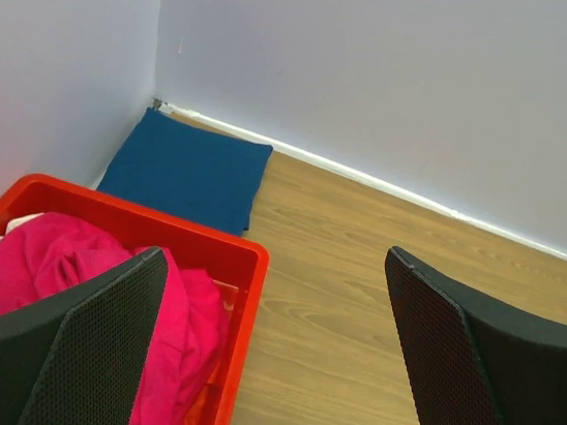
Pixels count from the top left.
the red crate seen at (204, 233) range from camera (cm):
48.2
point (470, 50) z distance from camera (cm):
58.0
farther object (point (260, 113) | point (238, 273)):
point (260, 113)
point (378, 392) distance from lens (cm):
48.6
d(point (91, 252), the red crate seen at (204, 233)) (cm):
12.5
